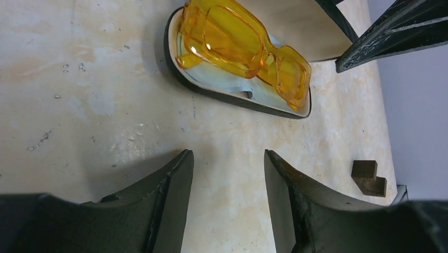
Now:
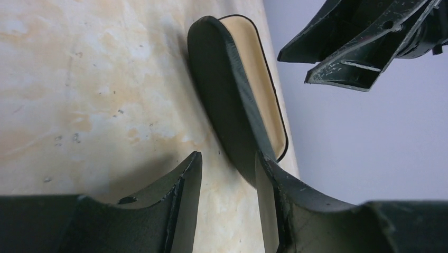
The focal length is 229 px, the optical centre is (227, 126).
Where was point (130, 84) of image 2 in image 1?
[137, 22]
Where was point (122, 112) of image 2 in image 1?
[128, 48]
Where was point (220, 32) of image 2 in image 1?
moved
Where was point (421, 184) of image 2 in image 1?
out of view
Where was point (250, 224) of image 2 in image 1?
hidden
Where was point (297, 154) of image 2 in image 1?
[388, 112]
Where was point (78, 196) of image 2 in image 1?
on the gripper
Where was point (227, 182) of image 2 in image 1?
[261, 126]
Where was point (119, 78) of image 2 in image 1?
[125, 16]
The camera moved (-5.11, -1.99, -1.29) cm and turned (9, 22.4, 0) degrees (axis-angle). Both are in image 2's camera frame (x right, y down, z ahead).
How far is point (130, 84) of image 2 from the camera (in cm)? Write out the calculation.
Same point in image 1: (137, 22)
Lens distortion: small
Corrected for the turn = (137, 22) rotated by (-9, -22.4, 0) degrees = (19, 41)
Parallax in x = 19 − 130 = -111 px
Pixels from centre = 19 − 227 = -208 px
Depth = (focal length × move right − pixels from centre × move ahead) / parallax = (229 × (-5.11) − (-208) × (-1.29)) / (-111) = (-1170.19 − 268.32) / (-111) = -1438.51 / (-111) = 13.0 cm
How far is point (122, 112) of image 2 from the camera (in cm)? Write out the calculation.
Same point in image 1: (128, 48)
Lens distortion: small
Corrected for the turn = (128, 48) rotated by (-9, -22.4, 0) degrees = (1, 70)
Parallax in x = 1 − 122 = -121 px
Pixels from centre = 1 − 227 = -226 px
Depth = (focal length × move right − pixels from centre × move ahead) / parallax = (229 × (-5.11) − (-226) × (-1.29)) / (-121) = (-1170.19 − 291.54) / (-121) = -1461.73 / (-121) = 12.1 cm
